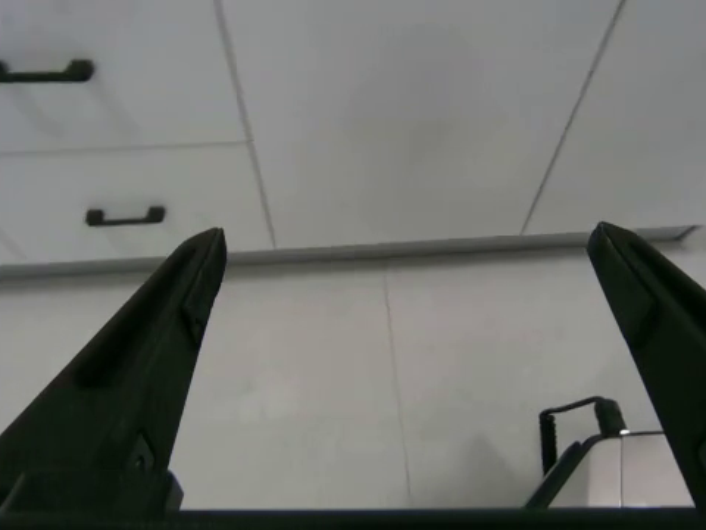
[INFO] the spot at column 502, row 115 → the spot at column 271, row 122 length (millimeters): 265
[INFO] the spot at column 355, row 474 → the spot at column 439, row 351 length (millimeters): 223
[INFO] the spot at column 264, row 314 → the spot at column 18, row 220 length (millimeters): 352
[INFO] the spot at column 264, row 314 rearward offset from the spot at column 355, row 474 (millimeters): 143
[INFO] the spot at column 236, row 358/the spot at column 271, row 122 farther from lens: spot at column 236, row 358
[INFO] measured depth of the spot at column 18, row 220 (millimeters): 652
